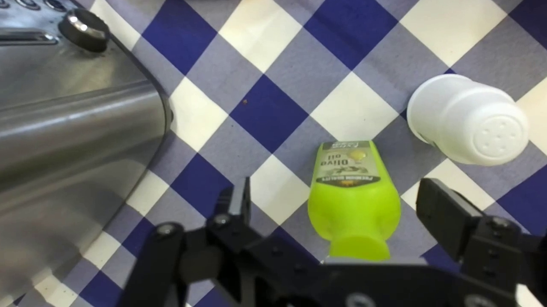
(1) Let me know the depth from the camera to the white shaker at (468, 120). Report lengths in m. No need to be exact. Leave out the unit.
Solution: 0.14
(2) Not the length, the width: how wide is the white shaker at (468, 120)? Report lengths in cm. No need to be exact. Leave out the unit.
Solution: 4
